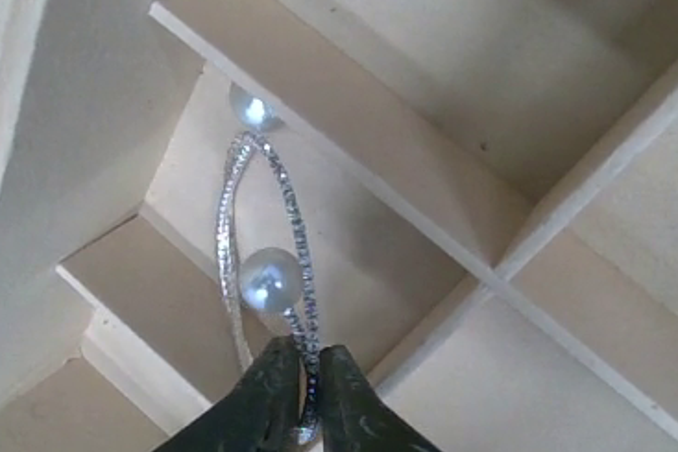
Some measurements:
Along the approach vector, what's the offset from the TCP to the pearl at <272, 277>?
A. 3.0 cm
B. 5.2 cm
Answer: A. 3.0 cm
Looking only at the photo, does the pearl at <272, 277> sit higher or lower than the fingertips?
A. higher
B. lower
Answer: A. higher
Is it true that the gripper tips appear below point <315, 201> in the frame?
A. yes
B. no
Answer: A. yes
